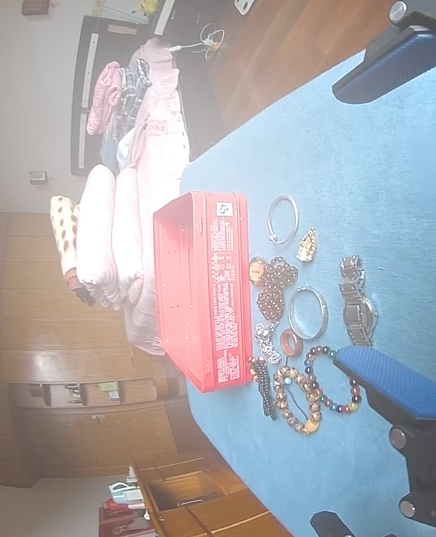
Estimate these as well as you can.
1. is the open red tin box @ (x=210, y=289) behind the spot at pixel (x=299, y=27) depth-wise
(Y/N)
N
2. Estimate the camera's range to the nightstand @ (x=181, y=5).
137.6 centimeters
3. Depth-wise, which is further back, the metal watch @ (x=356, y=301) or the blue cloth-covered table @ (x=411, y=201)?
the metal watch
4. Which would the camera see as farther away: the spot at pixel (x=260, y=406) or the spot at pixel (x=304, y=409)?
the spot at pixel (x=260, y=406)
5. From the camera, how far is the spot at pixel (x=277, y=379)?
29.6 centimeters
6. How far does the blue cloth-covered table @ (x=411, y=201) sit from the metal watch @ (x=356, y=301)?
8.2 centimeters
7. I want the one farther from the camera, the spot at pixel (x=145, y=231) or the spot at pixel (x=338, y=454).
the spot at pixel (x=145, y=231)
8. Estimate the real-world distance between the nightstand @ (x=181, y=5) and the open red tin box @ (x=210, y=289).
205.8 centimeters
